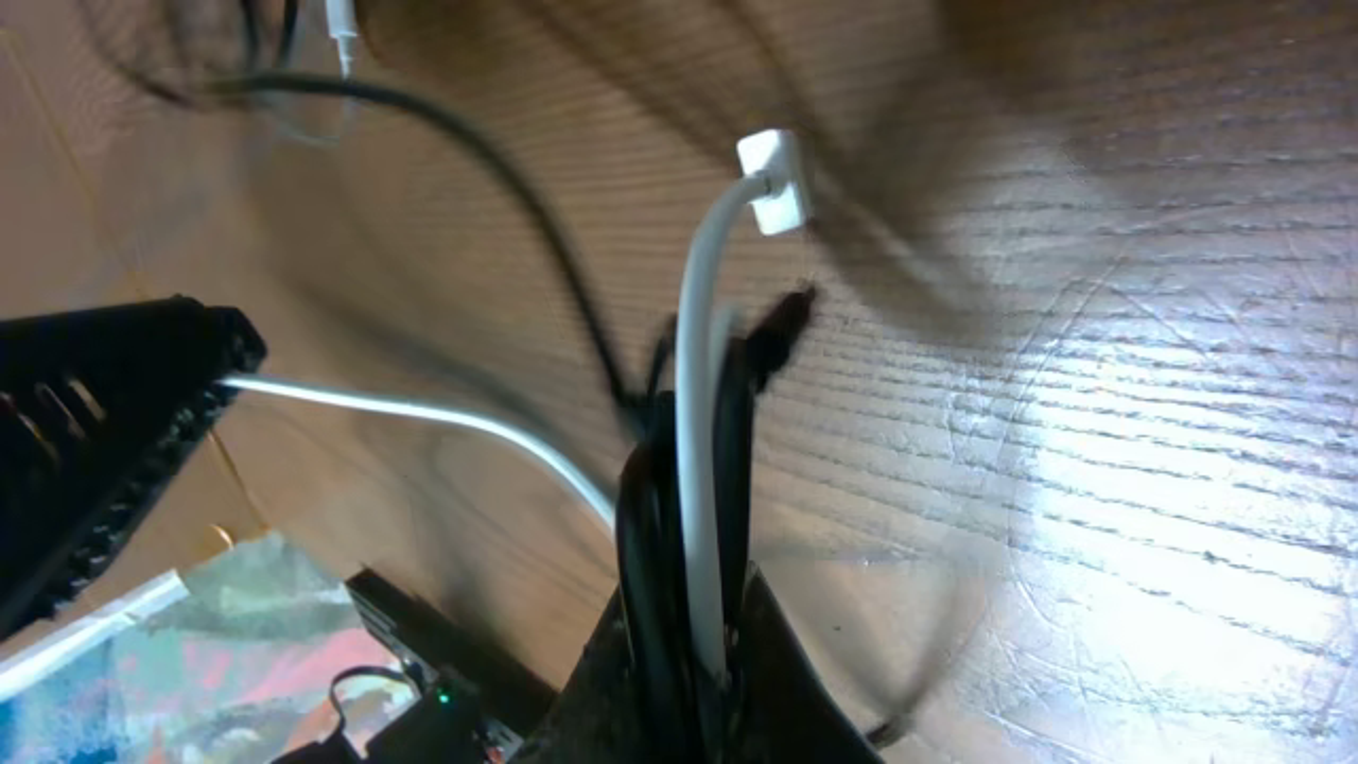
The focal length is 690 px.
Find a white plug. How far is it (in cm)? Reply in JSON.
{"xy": [767, 149], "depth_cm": 15.2}
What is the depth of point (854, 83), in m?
0.140
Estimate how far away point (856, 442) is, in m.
0.179
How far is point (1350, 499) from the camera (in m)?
0.114
